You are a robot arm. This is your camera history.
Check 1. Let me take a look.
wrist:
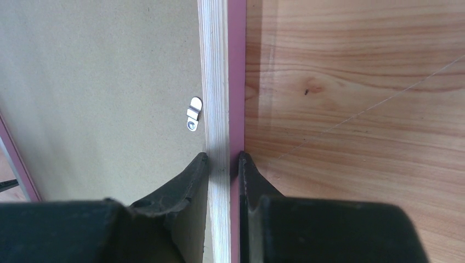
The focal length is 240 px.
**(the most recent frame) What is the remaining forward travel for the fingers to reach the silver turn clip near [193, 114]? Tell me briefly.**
Around 2 centimetres forward.

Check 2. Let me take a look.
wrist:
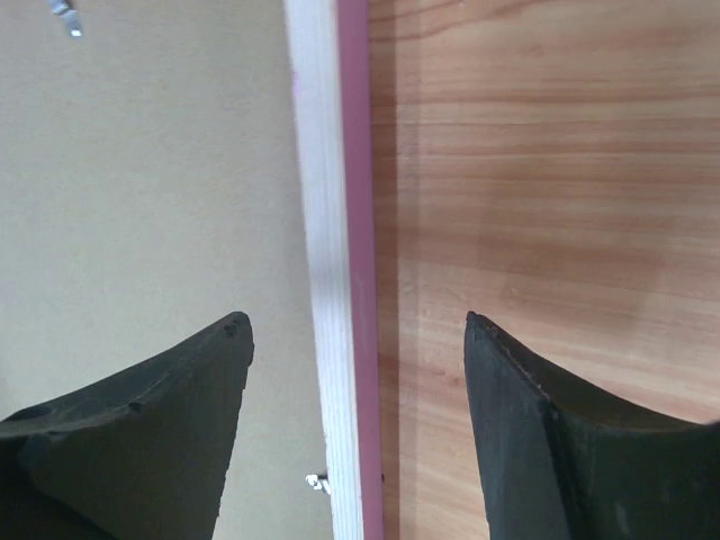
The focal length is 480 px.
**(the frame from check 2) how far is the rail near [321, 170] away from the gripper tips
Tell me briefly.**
My estimate: 5 centimetres.

